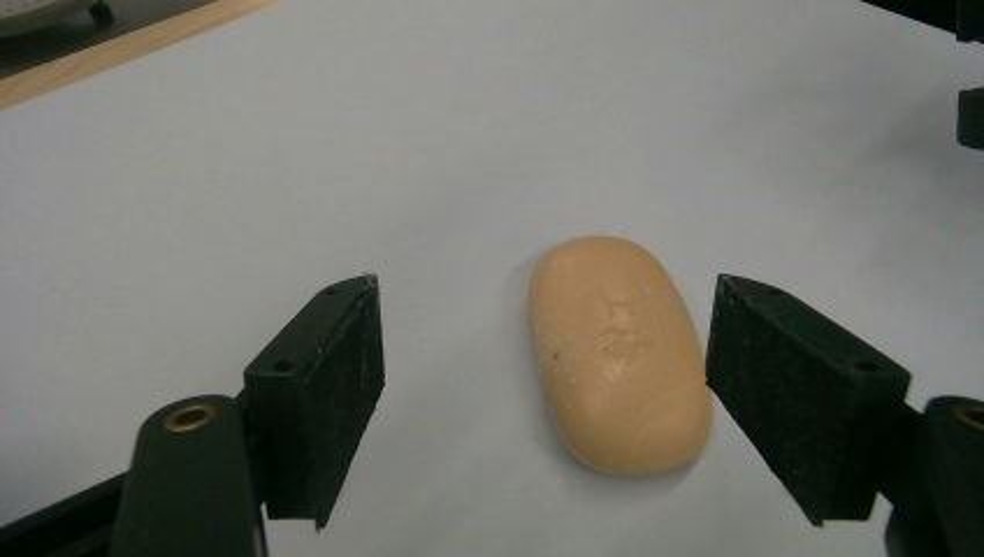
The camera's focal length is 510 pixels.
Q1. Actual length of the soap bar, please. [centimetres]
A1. 8.8 cm

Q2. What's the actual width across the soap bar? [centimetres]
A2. 5.6 cm

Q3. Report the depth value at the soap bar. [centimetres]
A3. 16.8 cm

